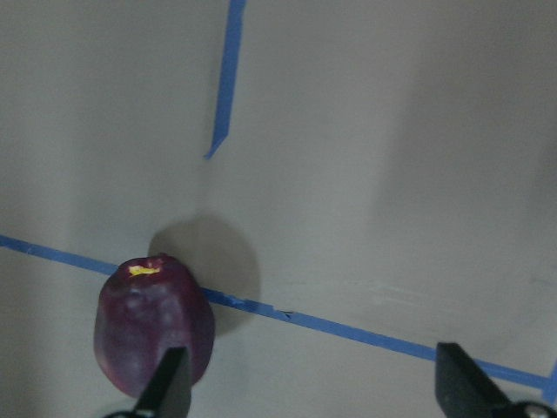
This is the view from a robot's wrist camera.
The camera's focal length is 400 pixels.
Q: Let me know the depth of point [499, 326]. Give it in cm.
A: 25.7 centimeters
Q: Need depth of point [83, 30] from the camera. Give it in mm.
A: 252 millimeters
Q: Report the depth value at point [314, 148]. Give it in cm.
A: 24.6 centimeters
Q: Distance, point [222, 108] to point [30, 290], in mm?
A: 221 millimeters
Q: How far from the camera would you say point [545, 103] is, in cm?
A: 21.6 centimeters
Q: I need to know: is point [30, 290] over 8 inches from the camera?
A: Yes
